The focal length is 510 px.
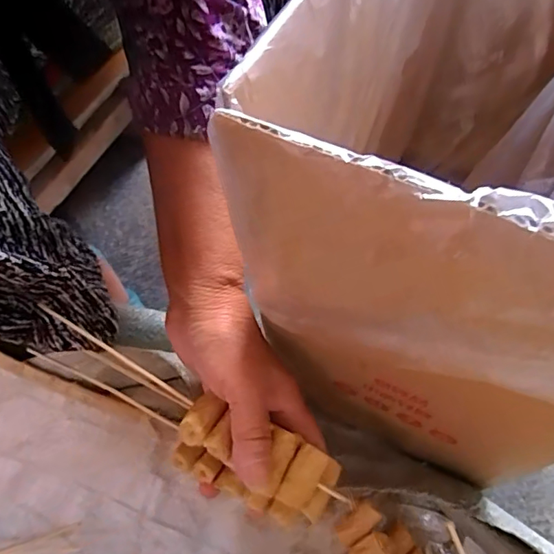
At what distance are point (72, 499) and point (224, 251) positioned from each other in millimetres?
266

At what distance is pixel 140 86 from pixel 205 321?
152 millimetres

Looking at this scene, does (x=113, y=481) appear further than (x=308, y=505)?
Yes

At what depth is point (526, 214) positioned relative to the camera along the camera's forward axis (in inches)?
5.57

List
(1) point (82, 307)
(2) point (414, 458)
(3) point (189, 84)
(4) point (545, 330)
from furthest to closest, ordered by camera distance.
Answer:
(2) point (414, 458), (1) point (82, 307), (3) point (189, 84), (4) point (545, 330)

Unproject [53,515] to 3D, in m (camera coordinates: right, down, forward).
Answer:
(-0.183, 0.195, 0.420)

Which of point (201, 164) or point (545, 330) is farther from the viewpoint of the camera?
point (201, 164)

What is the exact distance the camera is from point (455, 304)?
0.163 metres

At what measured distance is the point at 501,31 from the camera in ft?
1.317

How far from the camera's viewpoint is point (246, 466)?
0.942 feet

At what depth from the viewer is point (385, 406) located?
13.58 inches

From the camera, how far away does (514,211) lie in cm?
14.3

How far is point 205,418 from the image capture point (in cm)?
31.1

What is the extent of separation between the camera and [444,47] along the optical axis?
41.7 centimetres

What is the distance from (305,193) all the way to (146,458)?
327mm

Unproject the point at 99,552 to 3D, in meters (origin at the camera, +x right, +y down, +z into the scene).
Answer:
(-0.143, 0.222, 0.412)

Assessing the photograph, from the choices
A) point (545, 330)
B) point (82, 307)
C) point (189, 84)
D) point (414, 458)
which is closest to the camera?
point (545, 330)

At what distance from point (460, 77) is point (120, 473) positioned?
429 mm

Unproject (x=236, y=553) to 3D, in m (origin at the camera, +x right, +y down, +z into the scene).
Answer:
(-0.032, 0.219, 0.404)

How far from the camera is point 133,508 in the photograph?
0.420 meters

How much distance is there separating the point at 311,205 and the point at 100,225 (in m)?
0.440

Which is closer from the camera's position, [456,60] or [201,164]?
[201,164]

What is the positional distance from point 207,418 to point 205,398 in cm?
1.3
